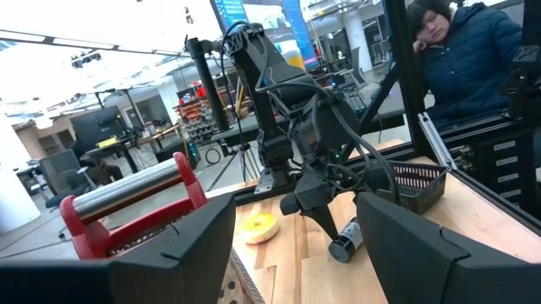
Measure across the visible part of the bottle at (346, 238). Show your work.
True size ≈ 3.4 cm
Opposite edges: (340, 233), (357, 248)
Size in the image = √((357 - 340)² + (248 - 233)²) = 23 px
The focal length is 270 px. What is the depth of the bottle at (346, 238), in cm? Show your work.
Depth = focal length · true size / size in the image = 270 · 3.4 / 23 = 39.9 cm
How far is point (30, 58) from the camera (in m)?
4.186
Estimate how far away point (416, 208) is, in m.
0.448
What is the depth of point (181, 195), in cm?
29.4
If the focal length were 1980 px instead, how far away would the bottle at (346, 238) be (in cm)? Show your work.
Depth = focal length · true size / size in the image = 1980 · 3.4 / 23 = 292.7 cm
